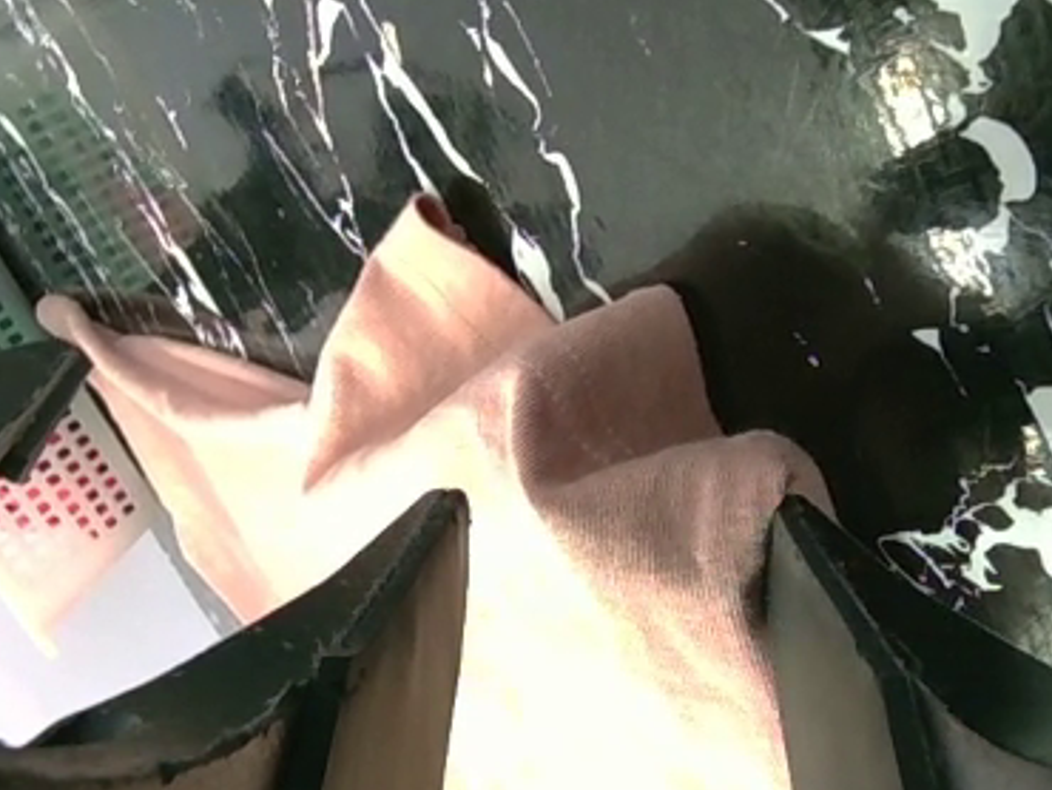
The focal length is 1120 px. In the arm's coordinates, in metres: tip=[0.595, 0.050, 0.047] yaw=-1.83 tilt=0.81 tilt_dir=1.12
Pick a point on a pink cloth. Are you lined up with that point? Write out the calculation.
Pink cloth: at (598, 657)
Where the gripper would land if it went straight down: (670, 460)
Gap right in the picture ≈ -0.005 m
Gap up in the picture ≈ -0.042 m
Picture right, in the arm's axes = (cos(yaw), sin(yaw)) = (cos(-1.83), sin(-1.83)) = (-0.256, -0.967)
Picture up, in the arm's axes = (-sin(yaw), cos(yaw)) = (0.967, -0.256)
Move = gap right × picture right + gap up × picture up = -0.005 × (-0.256, -0.967) + (-0.042) × (0.967, -0.256) = (-0.039, 0.016) m
Target = tip + move = (0.595, 0.050) + (-0.039, 0.016) = (0.556, 0.066) m
Length of the move = √((-0.039)² + 0.016²) = 0.042 m
Lined up (within 0.02 m)? 0.042 ≥ 0.02, so no
